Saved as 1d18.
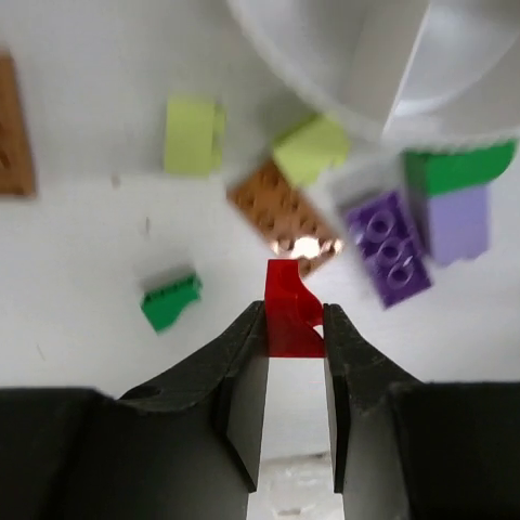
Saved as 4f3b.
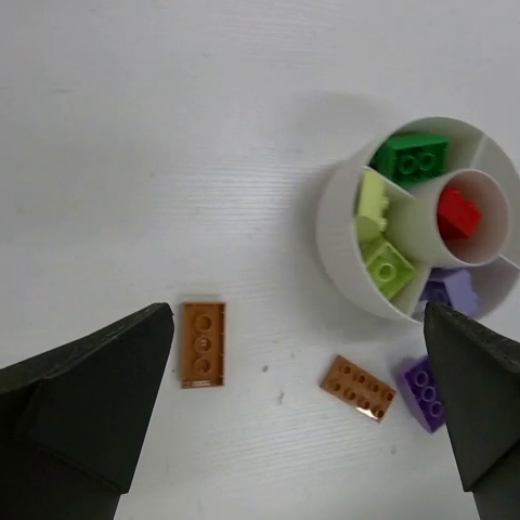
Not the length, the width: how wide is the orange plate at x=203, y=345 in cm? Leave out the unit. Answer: 3.0
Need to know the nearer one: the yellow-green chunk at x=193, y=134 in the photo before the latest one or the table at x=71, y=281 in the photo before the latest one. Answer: yellow-green chunk
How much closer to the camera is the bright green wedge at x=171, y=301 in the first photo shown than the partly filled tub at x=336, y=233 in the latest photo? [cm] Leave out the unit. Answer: 6.0
